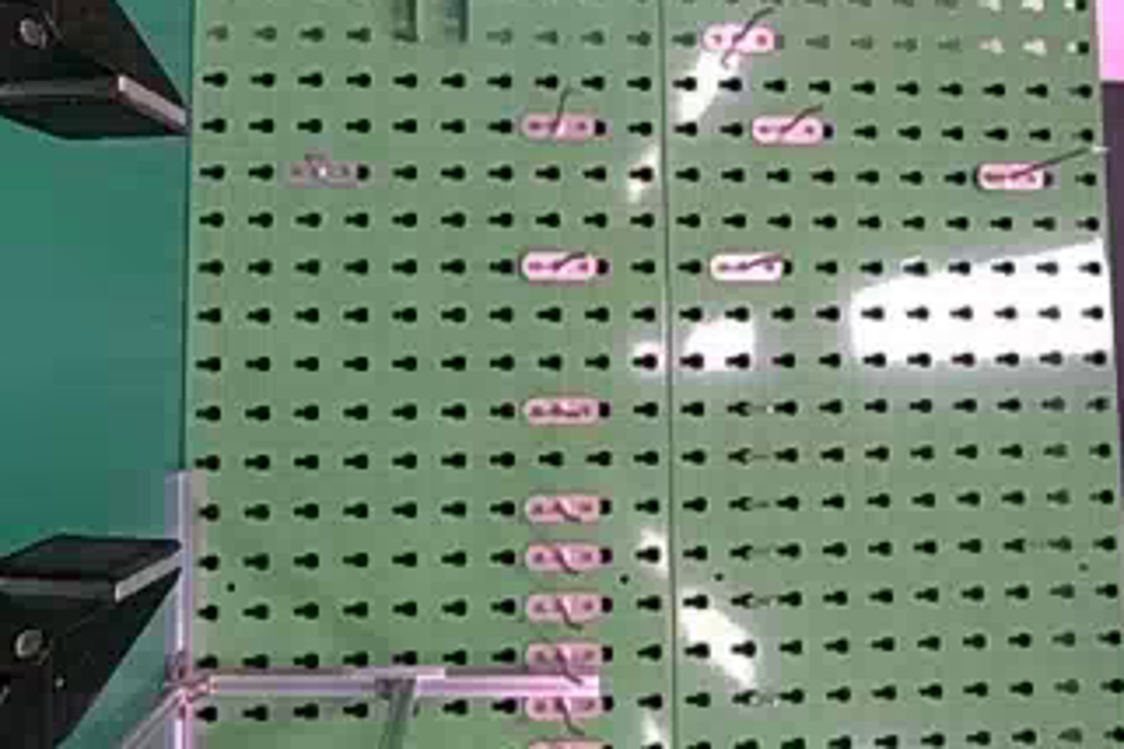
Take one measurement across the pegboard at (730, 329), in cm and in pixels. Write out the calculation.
Actual size ~ 98.1 cm
Edge pixels: (194, 329), (1108, 329)
Size in pixels = 1108 - 194 = 914 px
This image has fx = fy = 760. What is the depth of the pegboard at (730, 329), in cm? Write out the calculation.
Depth = focal length * actual size / size in pixels = 760 * 98.1 / 914 = 81.6 cm
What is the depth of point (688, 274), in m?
0.801
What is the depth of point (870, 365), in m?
0.807
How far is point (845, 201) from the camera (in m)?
0.816
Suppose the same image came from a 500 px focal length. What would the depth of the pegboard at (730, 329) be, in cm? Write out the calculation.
Depth = focal length * actual size / size in pixels = 500 * 98.1 / 914 = 53.7 cm
